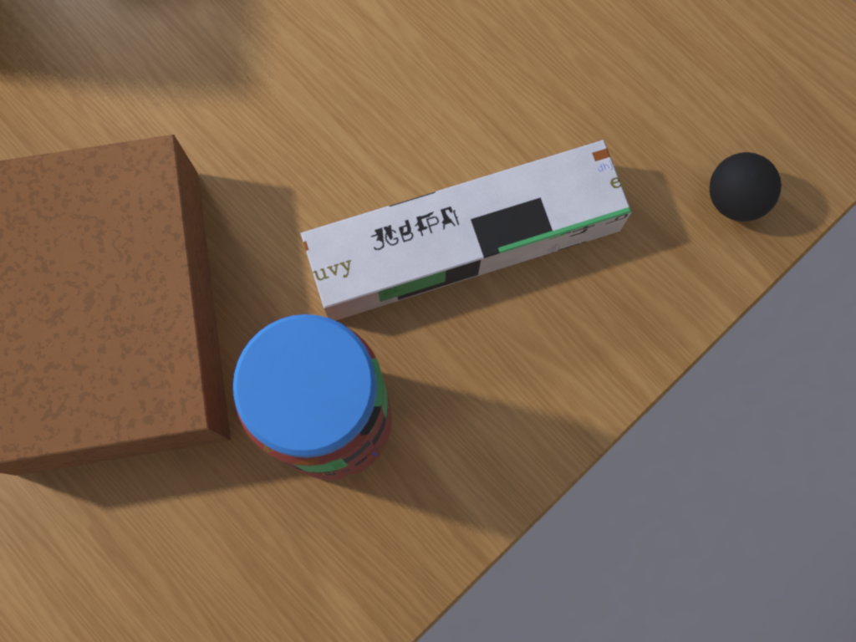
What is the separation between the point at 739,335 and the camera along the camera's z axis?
130.1cm

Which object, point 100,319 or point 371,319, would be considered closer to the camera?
point 100,319

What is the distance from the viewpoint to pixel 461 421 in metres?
0.576

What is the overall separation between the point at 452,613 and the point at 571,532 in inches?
6.91

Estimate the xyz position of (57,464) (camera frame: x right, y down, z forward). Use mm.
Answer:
(-202, 78, 551)

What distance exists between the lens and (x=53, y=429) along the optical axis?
1.686ft

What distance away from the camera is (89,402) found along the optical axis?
1.695 ft

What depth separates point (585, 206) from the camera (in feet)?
1.850

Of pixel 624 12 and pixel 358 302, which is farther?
pixel 624 12

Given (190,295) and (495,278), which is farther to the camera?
(495,278)

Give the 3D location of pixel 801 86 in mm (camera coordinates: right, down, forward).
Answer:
(229, -144, 620)

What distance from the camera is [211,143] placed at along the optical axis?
2.006 ft

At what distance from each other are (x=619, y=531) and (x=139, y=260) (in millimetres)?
865

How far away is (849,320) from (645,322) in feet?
2.724

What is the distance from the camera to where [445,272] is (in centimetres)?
56.0

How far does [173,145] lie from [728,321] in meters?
0.329

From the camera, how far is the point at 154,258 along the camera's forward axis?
1.749 ft
